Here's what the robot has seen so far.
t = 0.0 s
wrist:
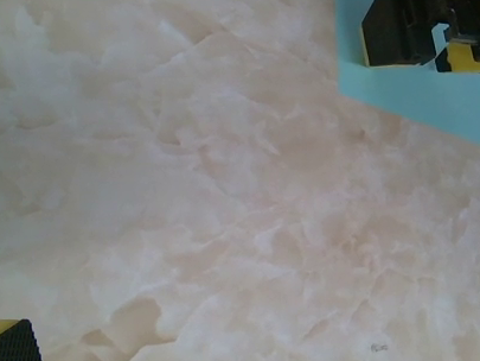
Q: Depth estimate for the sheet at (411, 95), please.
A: About 400 mm
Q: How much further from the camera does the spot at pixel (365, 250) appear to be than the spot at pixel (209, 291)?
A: About 61 mm
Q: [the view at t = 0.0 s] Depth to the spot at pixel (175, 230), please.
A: About 264 mm
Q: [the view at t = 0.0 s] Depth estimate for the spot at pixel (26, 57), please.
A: About 256 mm
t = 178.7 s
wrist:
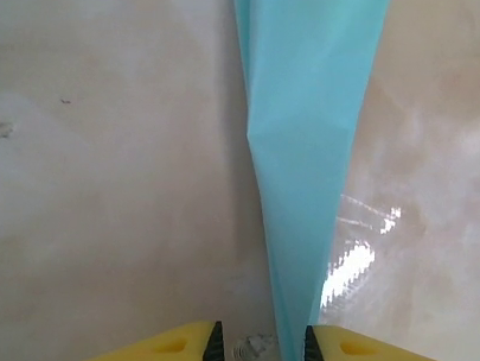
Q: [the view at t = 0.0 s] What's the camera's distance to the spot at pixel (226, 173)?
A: About 290 mm
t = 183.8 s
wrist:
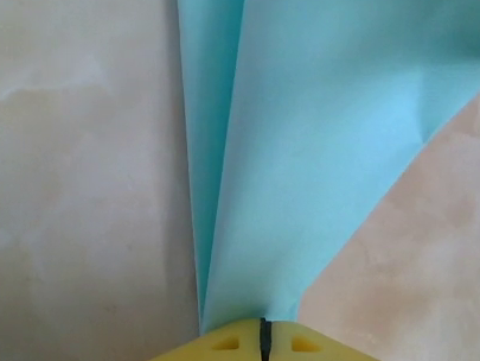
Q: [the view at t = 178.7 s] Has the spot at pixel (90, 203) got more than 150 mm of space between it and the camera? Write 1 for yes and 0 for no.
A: 0
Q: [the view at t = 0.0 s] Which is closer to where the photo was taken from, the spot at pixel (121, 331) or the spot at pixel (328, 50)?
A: The spot at pixel (121, 331)
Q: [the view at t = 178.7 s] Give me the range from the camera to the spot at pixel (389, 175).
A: About 109 mm
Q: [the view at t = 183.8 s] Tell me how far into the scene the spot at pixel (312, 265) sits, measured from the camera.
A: About 103 mm
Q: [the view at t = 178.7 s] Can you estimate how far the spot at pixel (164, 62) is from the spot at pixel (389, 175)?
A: About 57 mm
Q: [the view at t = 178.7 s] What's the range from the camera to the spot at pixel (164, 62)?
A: About 98 mm
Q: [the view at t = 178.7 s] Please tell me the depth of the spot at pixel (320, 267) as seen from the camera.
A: About 104 mm
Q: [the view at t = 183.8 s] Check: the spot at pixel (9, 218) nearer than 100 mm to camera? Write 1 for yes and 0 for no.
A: 1
